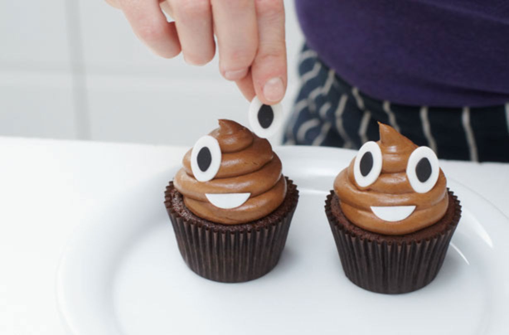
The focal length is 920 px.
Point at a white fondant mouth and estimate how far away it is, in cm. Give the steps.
Position in the image: (393, 212)
Endpoints: (373, 212), (413, 212)
Size in pixels = 413 − 373 = 40 px
Actual size ≈ 2.0 cm
Depth = focal length × actual size ÷ size in pixels = 920 × 2.0 ÷ 40 = 46.0 cm
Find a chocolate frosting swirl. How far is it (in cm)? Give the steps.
Position in the image: (391, 191)
Endpoints: (337, 176), (448, 204)
Size in pixels = √((448 − 337)² + (204 − 176)²) = 114 px
Actual size ≈ 5.9 cm
Depth = focal length × actual size ÷ size in pixels = 920 × 5.9 ÷ 114 = 47.6 cm
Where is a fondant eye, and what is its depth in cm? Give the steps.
Position in the image: (422, 169)
Endpoints: (422, 192), (423, 146)
Size in pixels = √((423 − 422)² + (192 − 146)²) = 46 px
Actual size ≈ 2.3 cm
Depth = focal length × actual size ÷ size in pixels = 920 × 2.3 ÷ 46 = 46.0 cm
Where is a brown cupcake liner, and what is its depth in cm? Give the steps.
Position in the image: (391, 255)
Endpoints: (339, 256), (446, 252)
Size in pixels = √((446 − 339)² + (256 − 252)²) = 107 px
Actual size ≈ 5.6 cm
Depth = focal length × actual size ÷ size in pixels = 920 × 5.6 ÷ 107 = 48.1 cm
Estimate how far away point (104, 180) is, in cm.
55.8
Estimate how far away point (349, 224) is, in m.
0.488
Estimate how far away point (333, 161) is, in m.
0.567
